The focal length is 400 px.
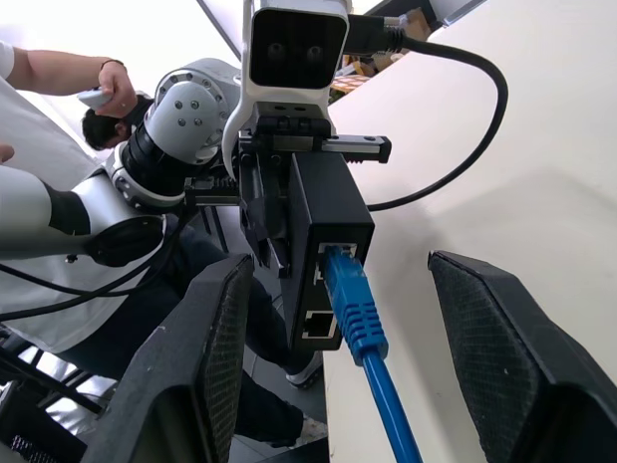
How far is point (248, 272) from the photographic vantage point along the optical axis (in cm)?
9.9

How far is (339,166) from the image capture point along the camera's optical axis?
0.150 m

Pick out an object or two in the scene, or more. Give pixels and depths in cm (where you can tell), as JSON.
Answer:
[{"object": "blue Ethernet cable", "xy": [351, 302]}, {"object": "person", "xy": [48, 76], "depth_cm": 82.8}, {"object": "box", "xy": [328, 222], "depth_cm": 12.0}]

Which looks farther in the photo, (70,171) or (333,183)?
(70,171)

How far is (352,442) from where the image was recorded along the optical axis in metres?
0.216

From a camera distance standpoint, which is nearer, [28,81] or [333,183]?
[333,183]

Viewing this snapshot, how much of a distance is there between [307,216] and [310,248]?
0.035 ft

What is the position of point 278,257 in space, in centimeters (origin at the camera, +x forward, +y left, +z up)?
(14.6, 1.1, -1.0)

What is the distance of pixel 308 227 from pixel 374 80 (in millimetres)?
567

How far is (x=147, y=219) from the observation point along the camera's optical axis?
0.319 meters

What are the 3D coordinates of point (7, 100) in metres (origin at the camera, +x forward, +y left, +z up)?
(0.656, 0.515, 0.226)

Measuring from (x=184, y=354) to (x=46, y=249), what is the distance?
0.286m

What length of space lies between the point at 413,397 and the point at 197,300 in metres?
0.175

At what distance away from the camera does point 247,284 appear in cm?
9.6

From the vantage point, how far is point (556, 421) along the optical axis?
6.0 cm

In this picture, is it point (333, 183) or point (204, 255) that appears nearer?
point (333, 183)

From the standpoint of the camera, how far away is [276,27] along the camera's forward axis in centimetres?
15.0

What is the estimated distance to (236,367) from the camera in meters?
0.078
